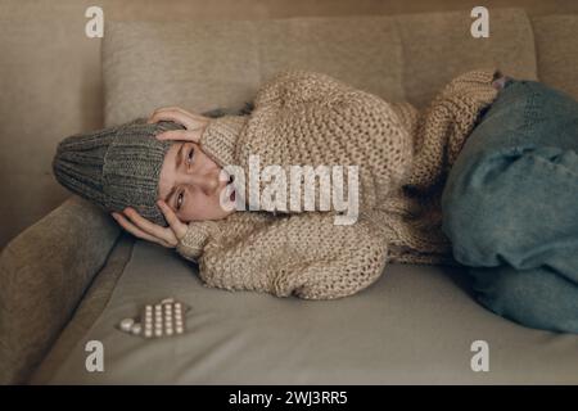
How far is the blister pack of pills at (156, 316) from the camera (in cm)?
74.5
